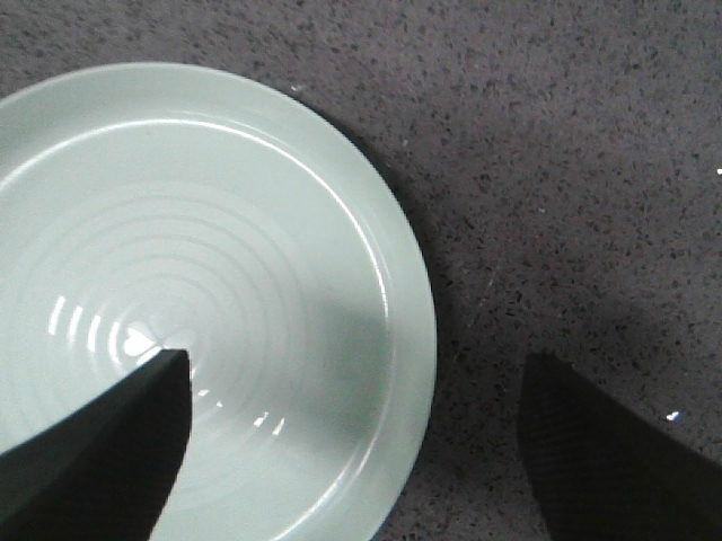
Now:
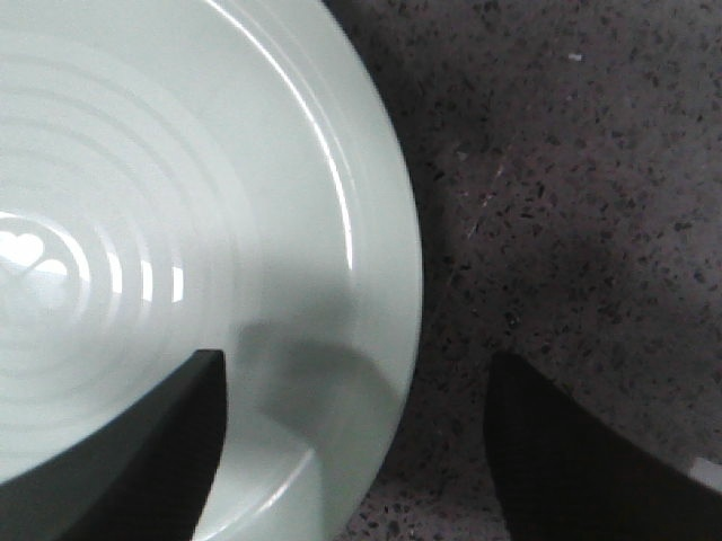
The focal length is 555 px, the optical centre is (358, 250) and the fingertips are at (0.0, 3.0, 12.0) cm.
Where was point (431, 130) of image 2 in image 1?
[444, 253]
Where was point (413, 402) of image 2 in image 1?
[427, 449]
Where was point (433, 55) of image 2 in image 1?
[446, 206]
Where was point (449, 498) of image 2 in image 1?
[452, 531]
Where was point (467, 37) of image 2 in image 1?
[469, 195]
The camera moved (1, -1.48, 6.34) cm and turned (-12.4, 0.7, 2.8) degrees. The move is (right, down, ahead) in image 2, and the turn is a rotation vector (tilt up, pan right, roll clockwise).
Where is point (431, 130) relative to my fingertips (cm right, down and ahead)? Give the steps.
Match in image 1: (444, 253)
Lens distortion: small
Without the rotation = (444, 253) rotated by (12.4, -0.7, -2.8) degrees = (436, 127)
Disparity in x = 436 − 431 = 5 px, too small to triangulate
Estimated depth ≈ 14.1 cm
Right of the camera = (x − centre x) × depth / focal length = (431 − 358) × 14.1 / 555 = 1.9 cm
Down from the camera = (y − centre y) × depth / focal length = (130 − 250) × 14.1 / 555 = -3.0 cm
From the fingertips = (right, down, depth) − fingertips = (1.9, -3.0, 14.1) − (0.0, 3.0, 12.0) = (1.9, -6.0, 2.1) cm
Would the fingertips close on that exact spot? no
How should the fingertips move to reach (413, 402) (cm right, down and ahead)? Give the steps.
Match in image 1: (427, 449)
Lens distortion: small
Without the rotation = (427, 449) rotated by (12.4, -0.7, -2.8) degrees = (423, 318)
Disparity in y = 318 − 402 = -84 px
Pixels from centre = 318 − 250 = 68 px
Depth = (focal length × move down − pixels from centre × move ahead) / disparity = (555 × (-1.48) − 68 × 6.34) / (-84) = (-821.4 − 431.12) / (-84) = -1252.52 / (-84) = 14.9 cm
Right of the camera = (x − centre x) × depth / focal length = (413 − 358) × 14.9 / 555 = 1.5 cm
Down from the camera = (y − centre y) × depth / focal length = (402 − 250) × 14.9 / 555 = 4.1 cm
From the fingertips = (right, down, depth) − fingertips = (1.5, 4.1, 14.9) − (0.0, 3.0, 12.0) = (1.5, 1.1, 2.9) cm
Would the fingertips close on that exact spot? no
